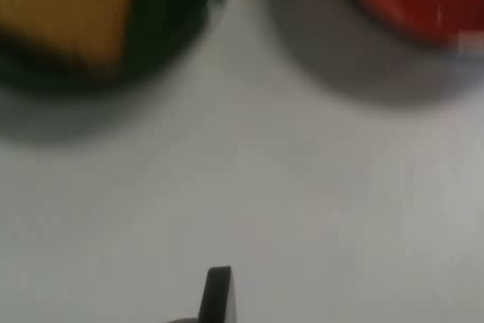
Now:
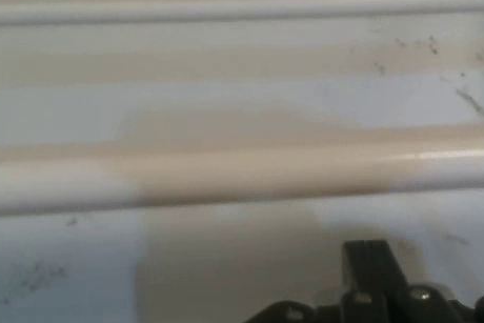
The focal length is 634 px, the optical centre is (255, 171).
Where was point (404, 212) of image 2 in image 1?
out of view
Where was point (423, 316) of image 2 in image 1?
on the gripper
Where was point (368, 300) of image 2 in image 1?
on the gripper
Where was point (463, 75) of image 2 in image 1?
out of view
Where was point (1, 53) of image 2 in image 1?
out of view
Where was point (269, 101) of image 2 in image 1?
out of view
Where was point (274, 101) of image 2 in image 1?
out of view
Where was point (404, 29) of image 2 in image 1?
out of view
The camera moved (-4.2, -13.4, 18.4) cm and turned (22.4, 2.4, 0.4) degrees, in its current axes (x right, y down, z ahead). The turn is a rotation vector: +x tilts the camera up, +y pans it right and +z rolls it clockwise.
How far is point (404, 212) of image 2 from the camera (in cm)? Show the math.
In image 1: out of view, so can't triangulate
Estimated depth ≈ 30.4 cm
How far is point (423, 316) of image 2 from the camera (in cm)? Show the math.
In image 1: it moves with the camera, so can't triangulate
Estimated depth ≈ 12.8 cm
